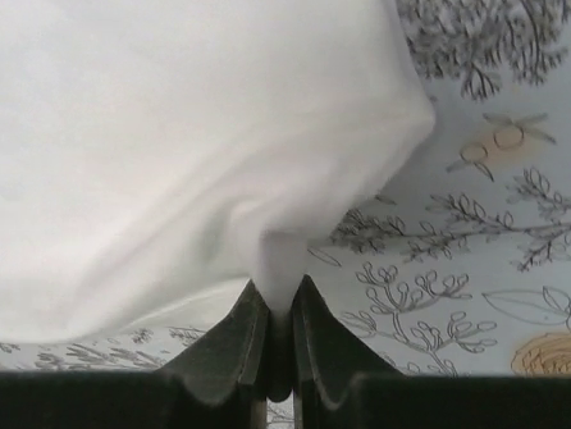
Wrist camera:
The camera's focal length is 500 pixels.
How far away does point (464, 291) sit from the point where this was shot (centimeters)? 15.5
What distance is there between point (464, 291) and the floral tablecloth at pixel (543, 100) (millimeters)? 65
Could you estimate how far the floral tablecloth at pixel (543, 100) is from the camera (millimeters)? 113
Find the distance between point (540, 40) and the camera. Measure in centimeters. 10.5
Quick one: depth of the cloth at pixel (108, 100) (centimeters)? 14.7
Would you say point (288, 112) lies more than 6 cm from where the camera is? yes
